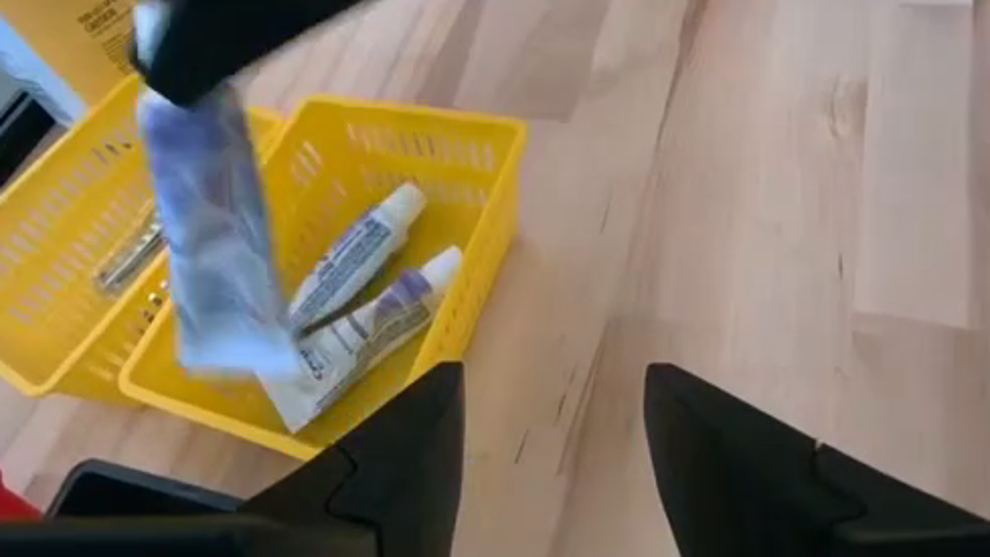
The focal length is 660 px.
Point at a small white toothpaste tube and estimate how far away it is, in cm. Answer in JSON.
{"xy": [347, 347], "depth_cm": 26.6}
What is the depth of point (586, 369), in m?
0.266
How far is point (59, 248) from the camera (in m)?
0.330
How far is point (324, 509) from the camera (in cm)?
6.1
